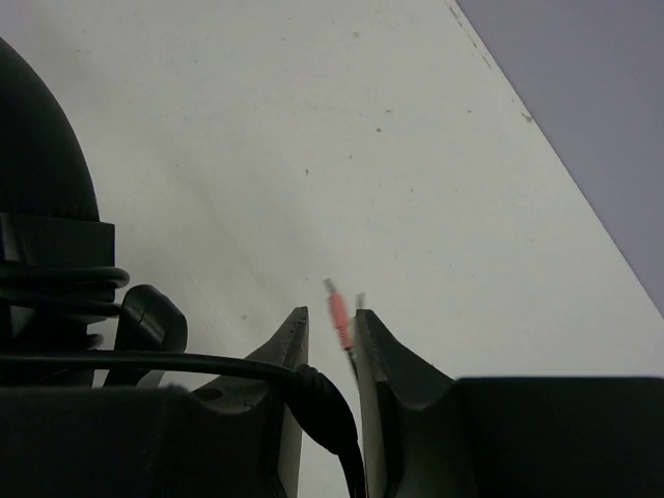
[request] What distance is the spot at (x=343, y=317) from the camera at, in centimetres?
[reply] 37cm from the camera.
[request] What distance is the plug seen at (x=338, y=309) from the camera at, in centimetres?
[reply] 37cm from the camera.
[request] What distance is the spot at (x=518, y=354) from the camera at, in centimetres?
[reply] 44cm from the camera.
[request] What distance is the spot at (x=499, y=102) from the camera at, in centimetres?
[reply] 49cm from the camera.
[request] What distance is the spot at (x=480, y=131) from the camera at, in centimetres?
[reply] 47cm from the camera.
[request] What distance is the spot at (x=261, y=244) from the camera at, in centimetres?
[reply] 35cm from the camera.
